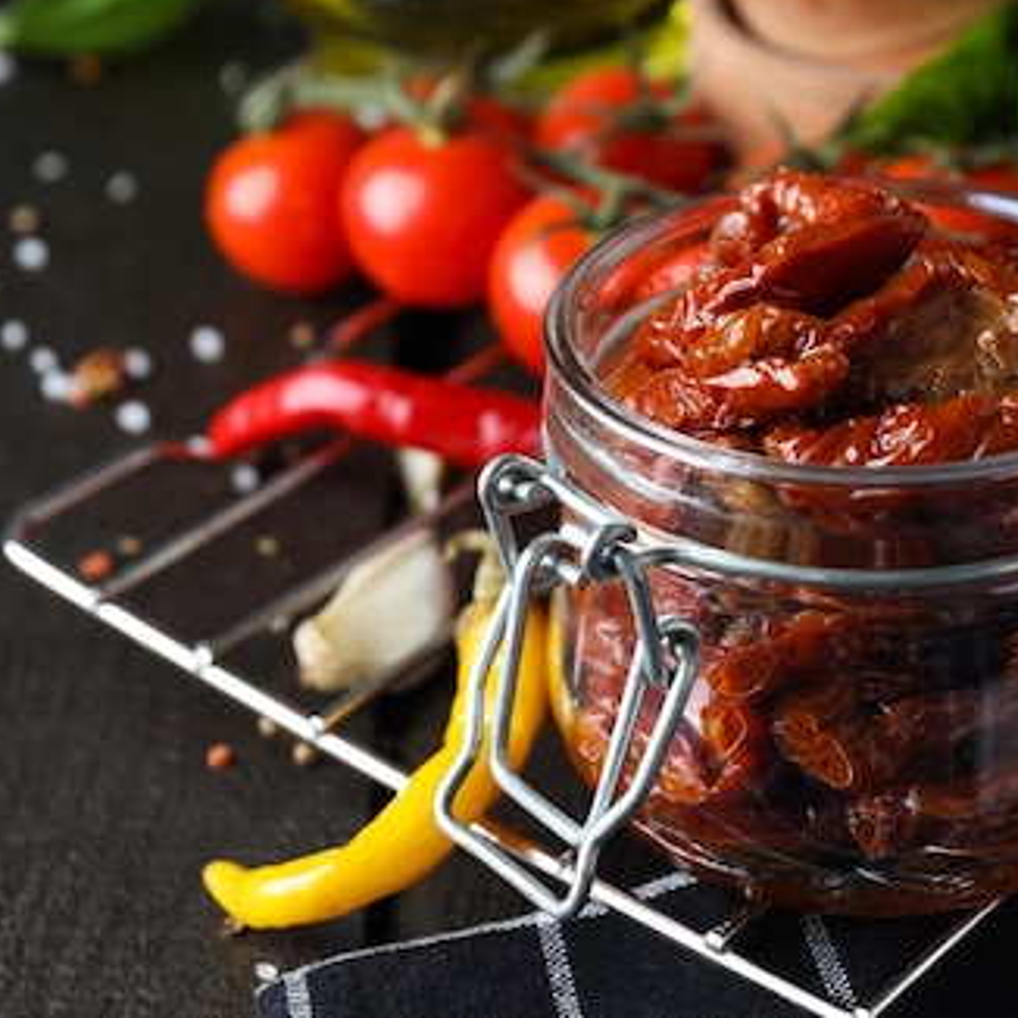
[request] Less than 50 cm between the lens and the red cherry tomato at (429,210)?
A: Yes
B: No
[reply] B
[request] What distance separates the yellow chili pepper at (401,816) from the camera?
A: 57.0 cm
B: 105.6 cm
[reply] A
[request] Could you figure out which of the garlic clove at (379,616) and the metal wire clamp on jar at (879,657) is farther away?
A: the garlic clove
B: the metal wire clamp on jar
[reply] A
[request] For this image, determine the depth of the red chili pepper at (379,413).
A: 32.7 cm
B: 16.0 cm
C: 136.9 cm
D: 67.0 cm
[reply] D
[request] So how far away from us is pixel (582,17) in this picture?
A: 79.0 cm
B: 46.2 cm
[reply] A
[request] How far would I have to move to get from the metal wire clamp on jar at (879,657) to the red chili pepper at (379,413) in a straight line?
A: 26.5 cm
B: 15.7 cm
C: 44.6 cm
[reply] B
